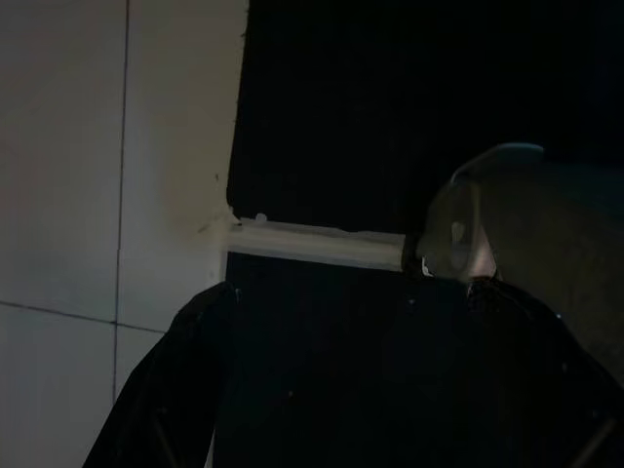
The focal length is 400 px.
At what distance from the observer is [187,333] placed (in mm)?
80

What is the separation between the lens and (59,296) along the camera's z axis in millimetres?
566

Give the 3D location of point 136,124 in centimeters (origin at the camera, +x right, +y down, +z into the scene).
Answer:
(-23.9, -14.6, 53.1)

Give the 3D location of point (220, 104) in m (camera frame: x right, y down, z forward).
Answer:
(-0.124, -0.168, 0.520)

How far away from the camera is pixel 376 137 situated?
50.3 centimetres

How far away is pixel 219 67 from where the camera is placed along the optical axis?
516 millimetres

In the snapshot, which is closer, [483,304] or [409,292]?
[483,304]

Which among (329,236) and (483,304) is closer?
(483,304)

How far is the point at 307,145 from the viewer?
1.690ft

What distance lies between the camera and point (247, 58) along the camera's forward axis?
0.506m

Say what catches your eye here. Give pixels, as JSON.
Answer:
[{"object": "black mat", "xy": [410, 106]}]

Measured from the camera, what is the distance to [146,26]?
20.37 inches

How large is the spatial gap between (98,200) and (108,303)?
0.146m

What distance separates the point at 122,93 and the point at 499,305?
56.8cm

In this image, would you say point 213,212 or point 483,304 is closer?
point 483,304

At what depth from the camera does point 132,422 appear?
0.064m

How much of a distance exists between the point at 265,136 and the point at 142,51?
0.199 meters

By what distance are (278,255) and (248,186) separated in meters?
0.100
